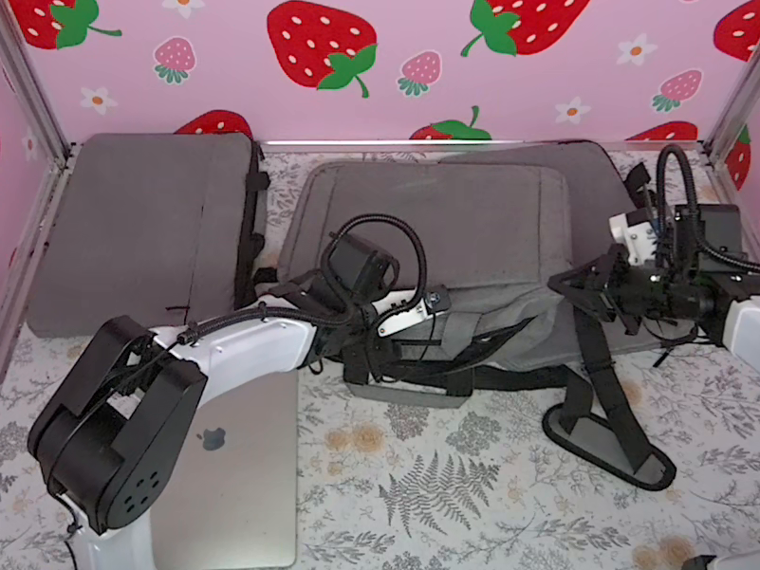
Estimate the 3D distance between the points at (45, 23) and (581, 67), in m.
0.863
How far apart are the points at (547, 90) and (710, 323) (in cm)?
61.8
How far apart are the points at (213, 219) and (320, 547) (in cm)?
52.0
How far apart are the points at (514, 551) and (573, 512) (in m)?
0.089
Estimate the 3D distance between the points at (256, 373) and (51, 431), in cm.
17.8
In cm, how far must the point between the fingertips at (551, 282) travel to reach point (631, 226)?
11.8
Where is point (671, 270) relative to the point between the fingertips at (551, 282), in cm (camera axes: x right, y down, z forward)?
10.1, -2.3, -10.8
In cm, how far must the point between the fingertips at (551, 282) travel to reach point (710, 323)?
23.5
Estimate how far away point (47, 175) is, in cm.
125.8
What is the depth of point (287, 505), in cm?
84.6
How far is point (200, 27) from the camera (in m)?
1.086
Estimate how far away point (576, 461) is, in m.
0.883
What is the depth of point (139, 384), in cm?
54.2
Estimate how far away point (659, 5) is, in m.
1.063
